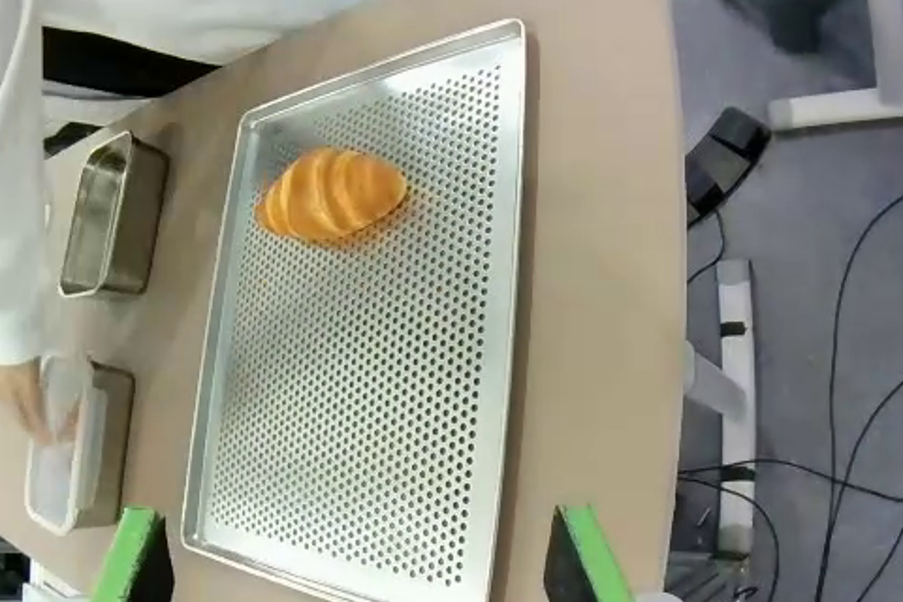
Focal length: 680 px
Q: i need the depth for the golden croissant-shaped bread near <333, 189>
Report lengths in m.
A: approx. 0.477 metres
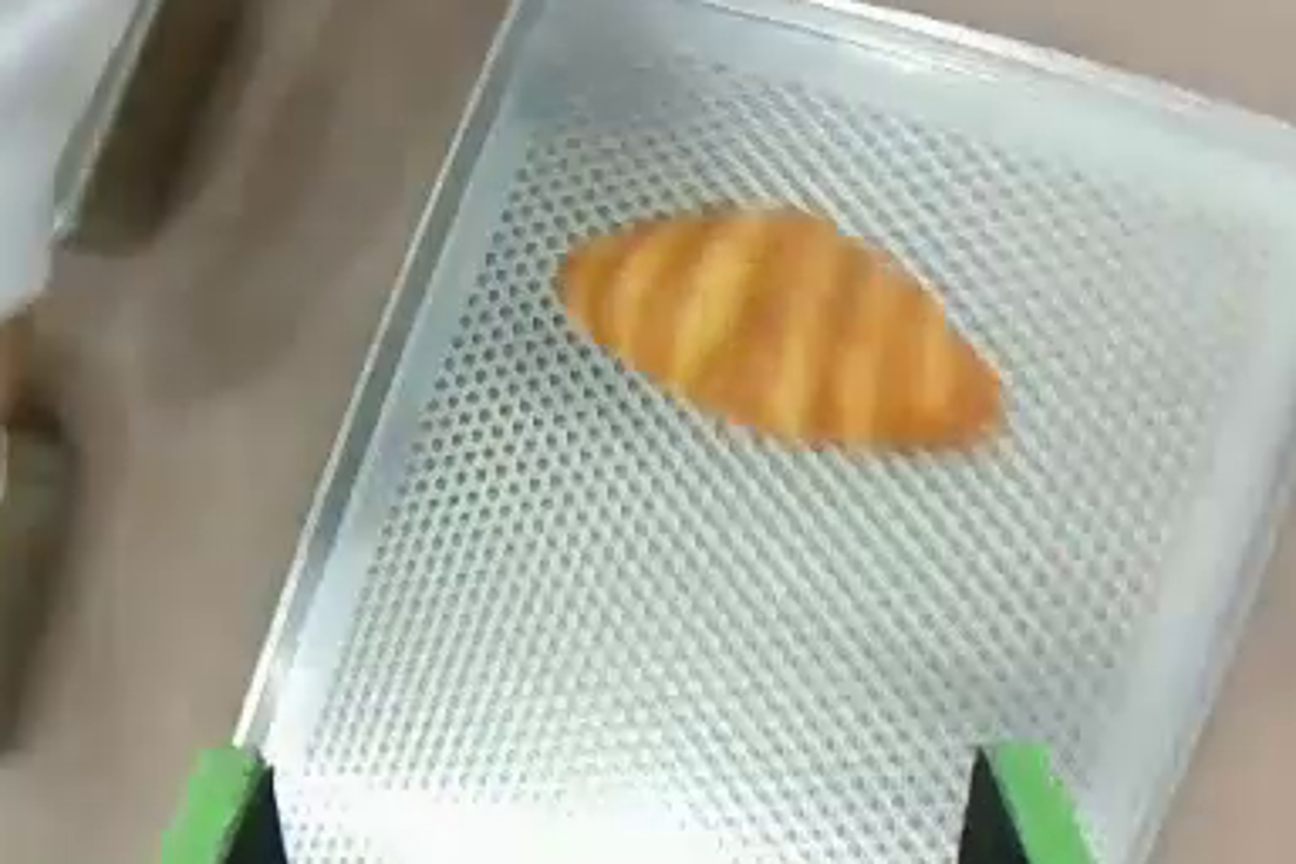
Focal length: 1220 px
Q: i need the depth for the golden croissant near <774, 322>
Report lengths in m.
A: approx. 0.347 metres
